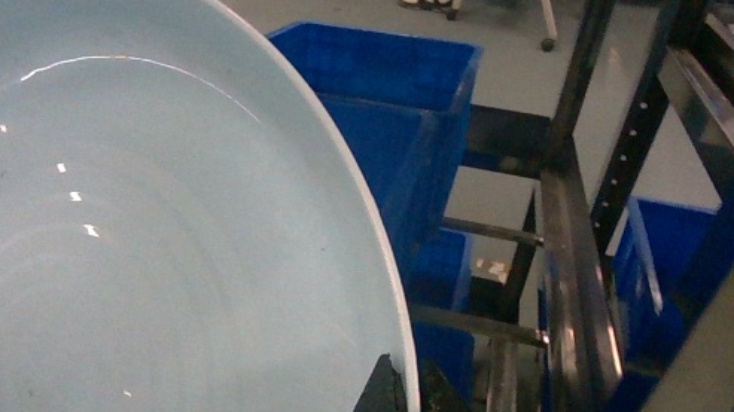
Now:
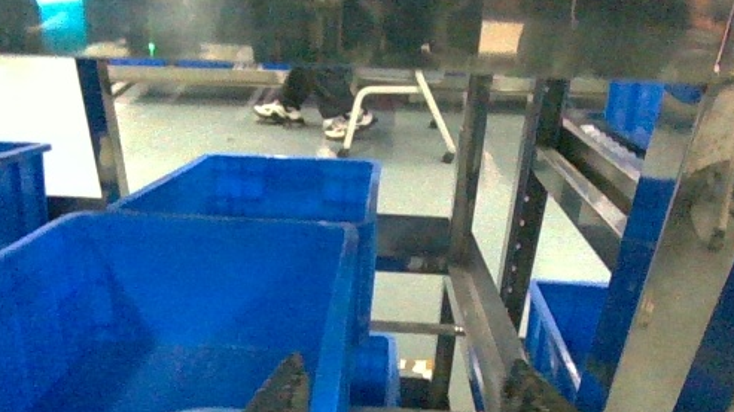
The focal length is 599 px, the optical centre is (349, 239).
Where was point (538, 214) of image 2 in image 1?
[653, 125]
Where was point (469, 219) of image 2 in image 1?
[573, 121]
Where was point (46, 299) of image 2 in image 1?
hidden
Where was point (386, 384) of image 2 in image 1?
[457, 280]
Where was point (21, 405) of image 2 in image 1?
hidden
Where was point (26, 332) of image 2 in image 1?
hidden
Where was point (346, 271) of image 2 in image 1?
[415, 162]
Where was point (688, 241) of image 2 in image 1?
out of view
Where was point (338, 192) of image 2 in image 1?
[432, 76]
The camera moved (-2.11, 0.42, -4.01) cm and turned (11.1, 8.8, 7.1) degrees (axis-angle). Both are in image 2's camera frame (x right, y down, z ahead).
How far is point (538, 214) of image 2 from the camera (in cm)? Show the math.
In image 1: (653, 125)
Lens distortion: small
Corrected for the turn = (653, 125) rotated by (-11.1, -8.8, -7.1) degrees = (532, 217)
Disparity in x = 532 - 538 = -6 px, too small to triangulate
Estimated depth ≈ 103.0 cm
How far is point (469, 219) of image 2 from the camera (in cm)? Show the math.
In image 1: (573, 121)
Lens distortion: small
Corrected for the turn = (573, 121) rotated by (-11.1, -8.8, -7.1) degrees = (461, 221)
Disparity in x = 461 - 469 = -8 px, too small to triangulate
Estimated depth ≈ 107.1 cm
